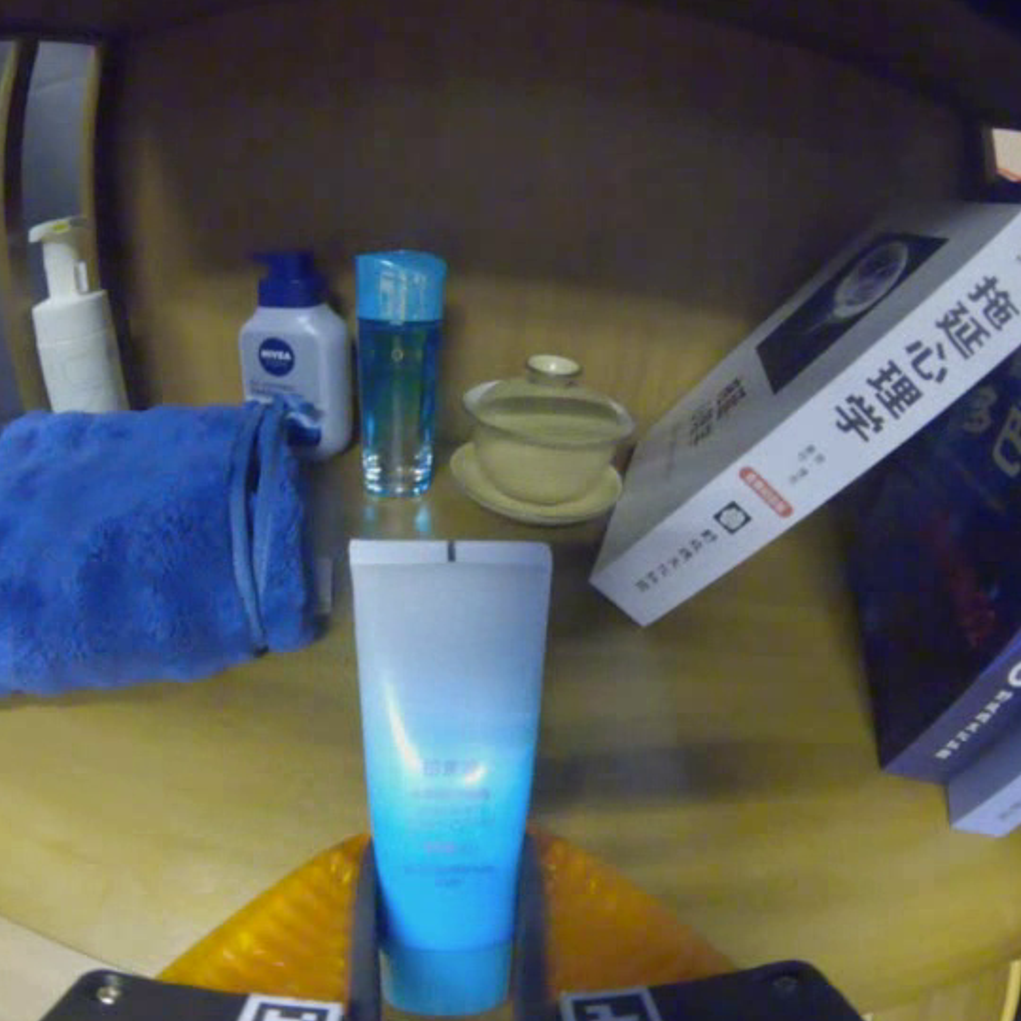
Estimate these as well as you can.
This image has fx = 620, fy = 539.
[request] I need the width of the tube @ (447,598). Tell me briefly.
[reply] I'd estimate 0.031 meters.
[request] Range to the blue towel @ (103,570)? Tell me briefly.
[reply] 0.175 meters or so.
[request] Please report the distance between the lens and the small white bottle @ (295,337). Tell me briefly.
[reply] The camera is 0.283 meters from the small white bottle @ (295,337).
[request] Figure out whether the tube @ (447,598) or the saucer @ (598,498) is nearer the camera. Tell me briefly.
[reply] The tube is in front.
